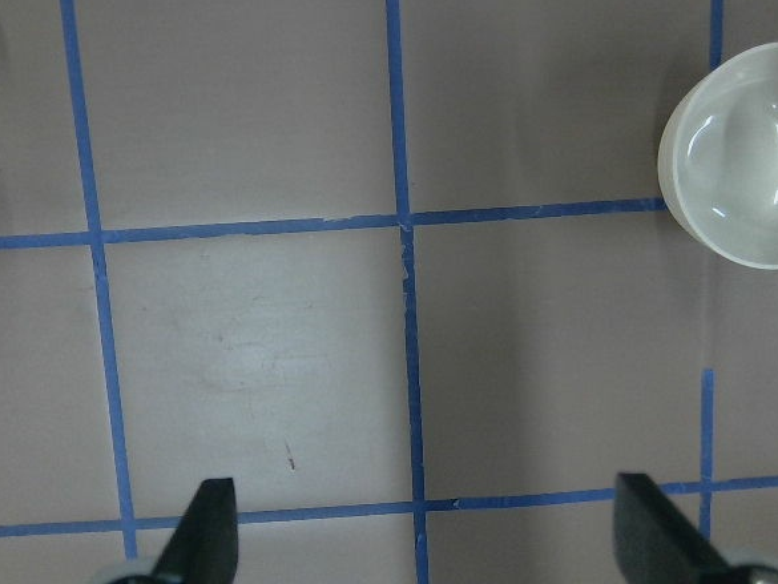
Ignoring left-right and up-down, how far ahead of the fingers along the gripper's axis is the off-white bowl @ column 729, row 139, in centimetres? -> 32.9cm.
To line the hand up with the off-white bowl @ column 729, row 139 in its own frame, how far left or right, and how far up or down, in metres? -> Right by 0.258m, up by 0.120m.
